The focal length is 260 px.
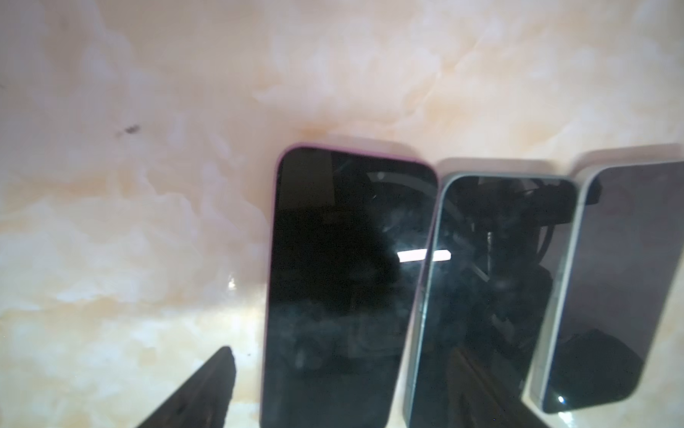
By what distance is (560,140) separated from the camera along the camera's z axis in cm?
12.7

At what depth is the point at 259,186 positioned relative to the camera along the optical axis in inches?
4.39

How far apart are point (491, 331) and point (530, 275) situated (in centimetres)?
3.5

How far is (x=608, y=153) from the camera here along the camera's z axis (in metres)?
0.13

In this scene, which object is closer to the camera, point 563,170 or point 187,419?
point 187,419

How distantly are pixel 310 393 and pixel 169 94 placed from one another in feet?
0.47

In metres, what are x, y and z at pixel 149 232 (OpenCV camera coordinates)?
(-0.083, 0.007, 0.109)

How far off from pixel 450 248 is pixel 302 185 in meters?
0.07

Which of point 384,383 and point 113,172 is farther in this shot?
point 384,383

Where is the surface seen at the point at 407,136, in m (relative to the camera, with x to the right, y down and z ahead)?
(0.029, -0.033, 0.116)

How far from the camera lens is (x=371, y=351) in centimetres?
13.1

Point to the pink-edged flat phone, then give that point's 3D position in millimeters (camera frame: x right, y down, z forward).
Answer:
[340,284], at (-1, 31, 119)

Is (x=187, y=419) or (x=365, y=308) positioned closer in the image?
(x=187, y=419)

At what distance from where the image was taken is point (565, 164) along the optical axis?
13.1cm

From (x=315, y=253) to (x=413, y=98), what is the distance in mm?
77

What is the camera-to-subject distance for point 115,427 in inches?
5.10

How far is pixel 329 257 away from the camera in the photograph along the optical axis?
114 millimetres

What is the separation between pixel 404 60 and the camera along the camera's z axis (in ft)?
0.36
